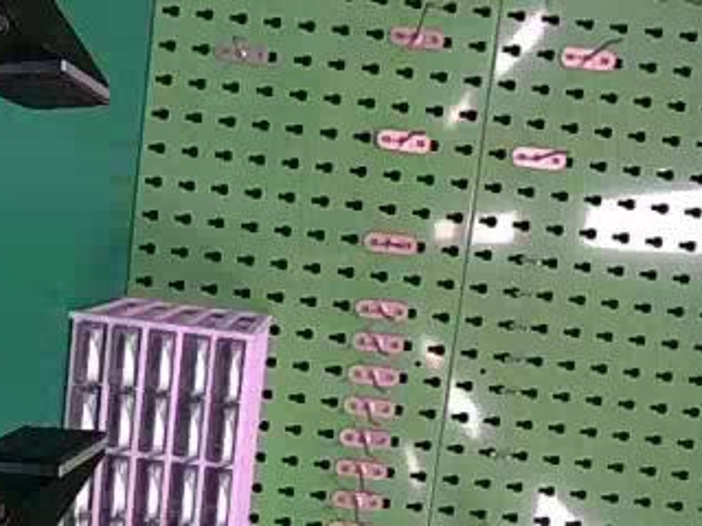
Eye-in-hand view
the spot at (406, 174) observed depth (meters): 0.694
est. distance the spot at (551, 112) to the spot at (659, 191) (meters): 0.195
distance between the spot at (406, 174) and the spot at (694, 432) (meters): 0.582
